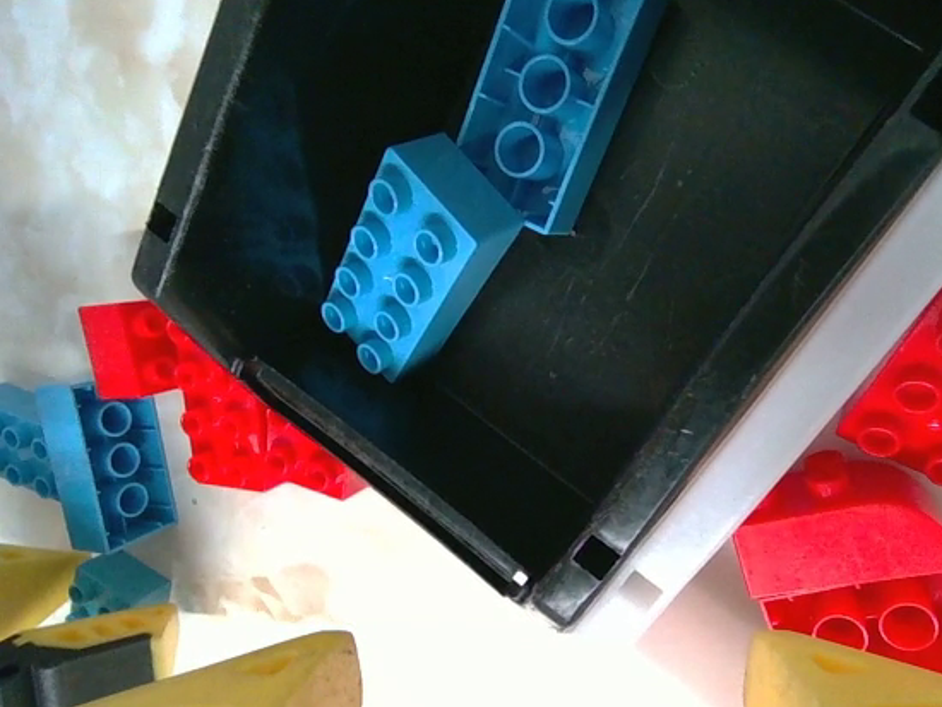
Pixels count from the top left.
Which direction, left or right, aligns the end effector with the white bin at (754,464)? right
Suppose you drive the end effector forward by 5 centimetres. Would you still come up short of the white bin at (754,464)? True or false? False.
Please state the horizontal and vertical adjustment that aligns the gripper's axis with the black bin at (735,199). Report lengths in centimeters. 4.8 to the right and 4.6 up
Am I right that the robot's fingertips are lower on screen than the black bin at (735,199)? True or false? True.
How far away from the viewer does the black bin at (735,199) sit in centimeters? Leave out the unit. 17.4
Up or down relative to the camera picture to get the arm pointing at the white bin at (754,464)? up
